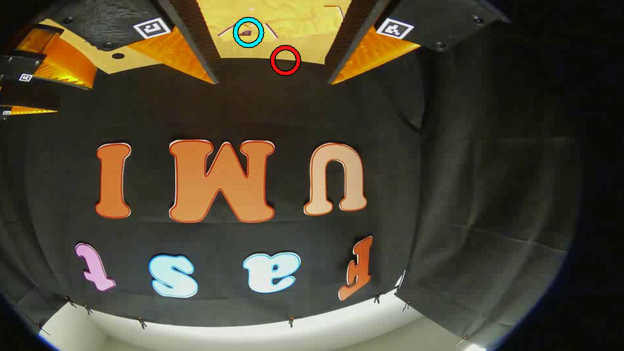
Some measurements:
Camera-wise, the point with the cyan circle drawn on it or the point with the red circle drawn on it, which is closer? point with the cyan circle drawn on it
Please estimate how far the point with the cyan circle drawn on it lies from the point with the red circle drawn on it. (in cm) 27.7
